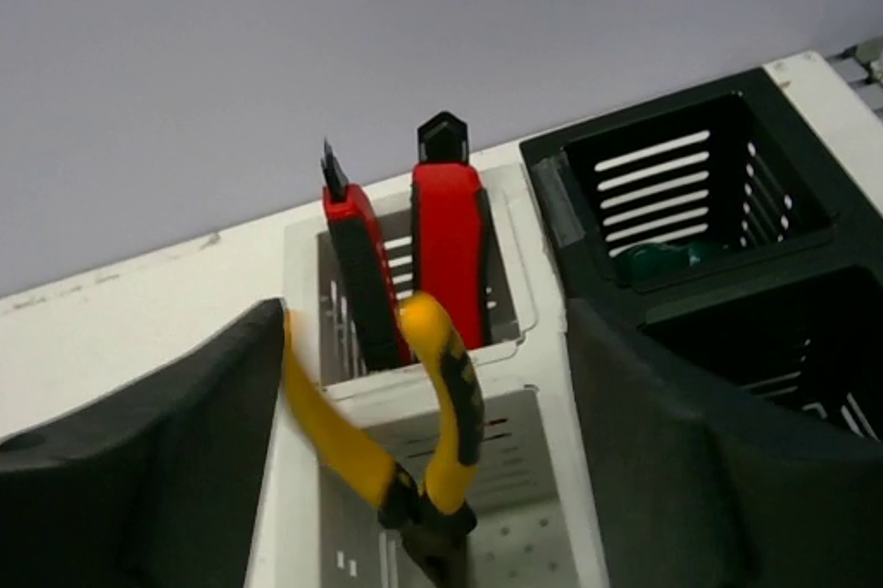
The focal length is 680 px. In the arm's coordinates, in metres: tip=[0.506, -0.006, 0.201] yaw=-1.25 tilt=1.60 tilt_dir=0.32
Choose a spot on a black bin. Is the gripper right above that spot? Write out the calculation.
Black bin: at (654, 126)
Where the gripper would land: (554, 576)
Offset right in the picture ≈ 0.076 m
Offset up in the picture ≈ 0.133 m
Picture right, in the arm's axes = (cos(yaw), sin(yaw)) = (cos(-1.25), sin(-1.25)) = (0.315, -0.949)
Picture up, in the arm's axes = (-sin(yaw), cos(yaw)) = (0.949, 0.315)
Move = offset right * picture right + offset up * picture up = 0.076 * (0.315, -0.949) + 0.133 * (0.949, 0.315) = (0.150, -0.030) m
New position = tip + move = (0.506, -0.006) + (0.150, -0.030) = (0.656, -0.036) m
Length of the move = sqrt(0.150^2 + (-0.030)^2) = 0.153 m
Lined up (within 0.02 m)? 0.153 >= 0.02, so no
